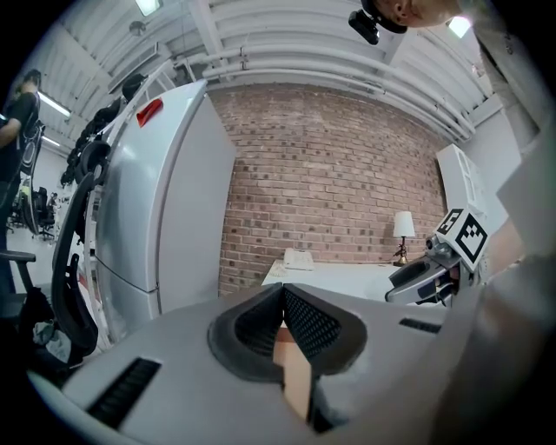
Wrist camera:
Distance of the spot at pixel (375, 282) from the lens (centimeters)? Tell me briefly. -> The spot at pixel (375, 282) sits 46.8 cm from the camera.
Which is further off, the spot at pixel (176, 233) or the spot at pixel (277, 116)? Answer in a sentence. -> Ranking the spot at pixel (176, 233) and the spot at pixel (277, 116) by depth, the farther comes out as the spot at pixel (277, 116).
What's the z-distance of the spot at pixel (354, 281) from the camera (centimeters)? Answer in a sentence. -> From the viewpoint of this photo, the spot at pixel (354, 281) is 49.2 cm away.
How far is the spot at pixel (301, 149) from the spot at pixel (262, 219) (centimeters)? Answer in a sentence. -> A string stretched from the spot at pixel (301, 149) to the spot at pixel (262, 219) would measure 60.8 cm.
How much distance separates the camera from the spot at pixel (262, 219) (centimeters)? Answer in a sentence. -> From the lens, the spot at pixel (262, 219) is about 88.7 cm away.
